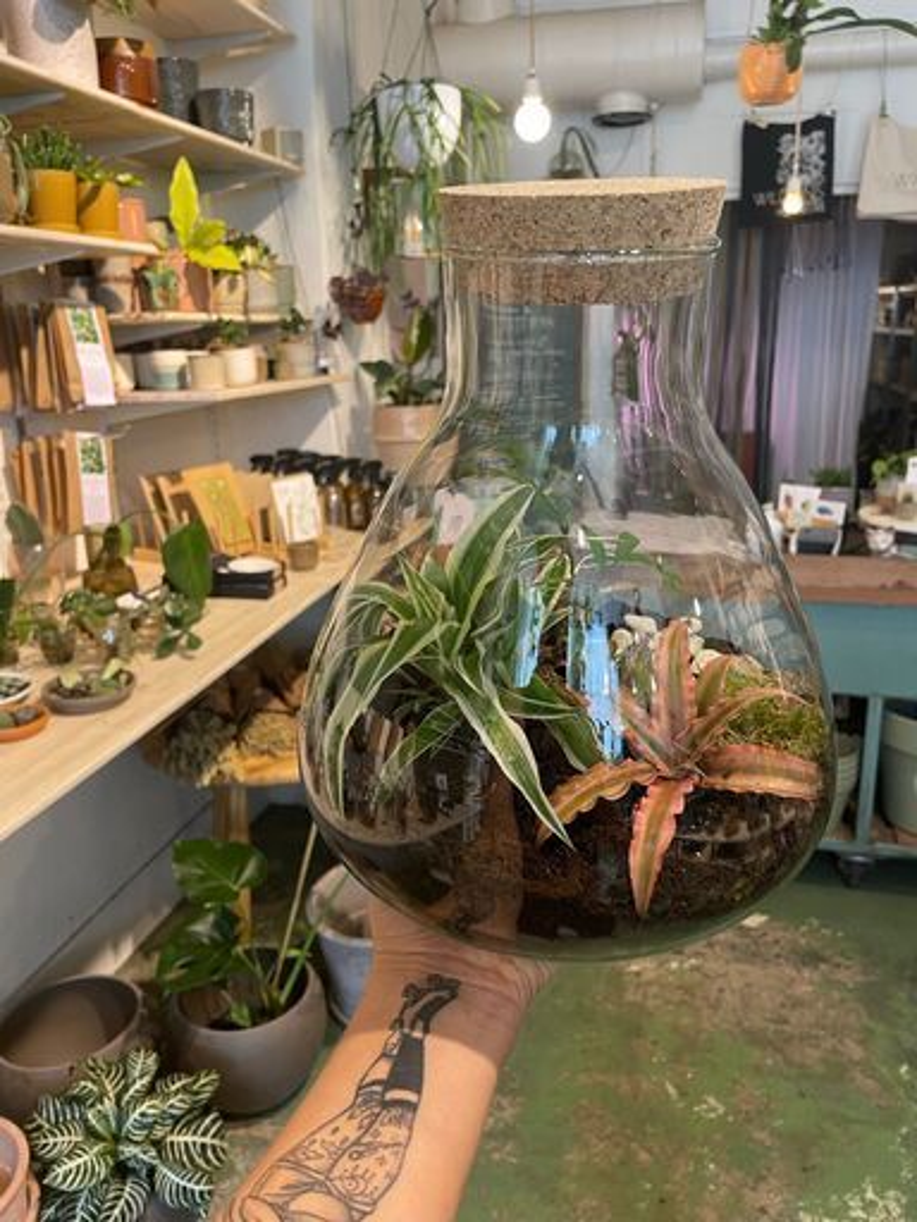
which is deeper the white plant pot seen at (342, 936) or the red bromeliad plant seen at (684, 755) the white plant pot
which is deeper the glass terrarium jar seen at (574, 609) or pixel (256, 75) pixel (256, 75)
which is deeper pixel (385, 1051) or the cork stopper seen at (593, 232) pixel (385, 1051)
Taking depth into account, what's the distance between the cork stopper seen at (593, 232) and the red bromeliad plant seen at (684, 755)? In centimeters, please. 20.6 centimeters
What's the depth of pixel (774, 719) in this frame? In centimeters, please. 57.7 centimeters
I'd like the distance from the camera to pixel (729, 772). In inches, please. 21.8 inches
